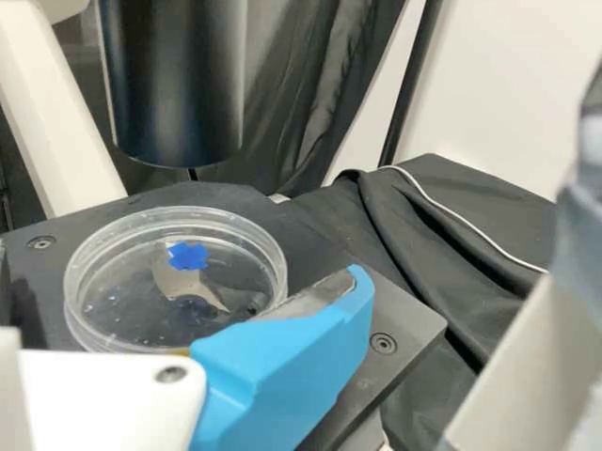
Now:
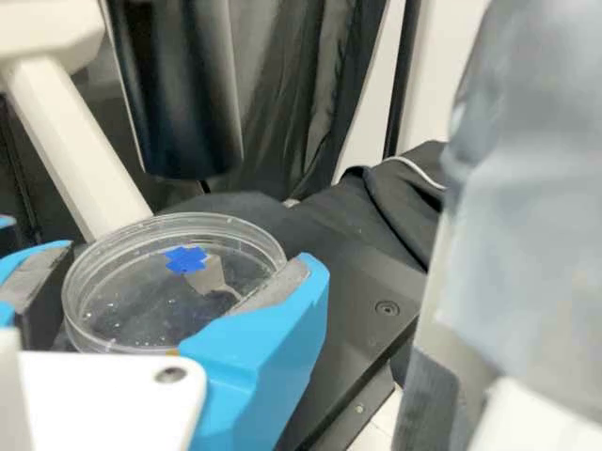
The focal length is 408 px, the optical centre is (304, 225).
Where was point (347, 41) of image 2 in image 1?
[358, 40]
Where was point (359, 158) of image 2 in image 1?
[355, 161]
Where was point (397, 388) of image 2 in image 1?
[386, 444]
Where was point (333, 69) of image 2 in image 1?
[340, 66]
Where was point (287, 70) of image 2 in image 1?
[293, 61]
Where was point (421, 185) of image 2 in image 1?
[416, 198]
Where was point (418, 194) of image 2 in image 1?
[412, 207]
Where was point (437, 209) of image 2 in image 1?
[430, 226]
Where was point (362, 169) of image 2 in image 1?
[358, 174]
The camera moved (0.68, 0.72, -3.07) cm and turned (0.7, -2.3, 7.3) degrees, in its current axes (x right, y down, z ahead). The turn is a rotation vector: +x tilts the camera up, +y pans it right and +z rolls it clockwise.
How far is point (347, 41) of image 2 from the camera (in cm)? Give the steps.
In image 1: (358, 40)
Lens distortion: small
Without the rotation = (358, 40) rotated by (-0.7, 2.3, -7.3) degrees = (351, 39)
Parallax in x = 351 - 347 = 4 px, too small to triangulate
Depth by eye ~ 117.2 cm
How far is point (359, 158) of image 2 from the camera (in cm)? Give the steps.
In image 1: (355, 161)
Lens distortion: small
Without the rotation = (355, 161) rotated by (-0.7, 2.3, -7.3) degrees = (363, 159)
Parallax in x = 363 - 359 = 4 px, too small to triangulate
Depth by eye ~ 133.1 cm
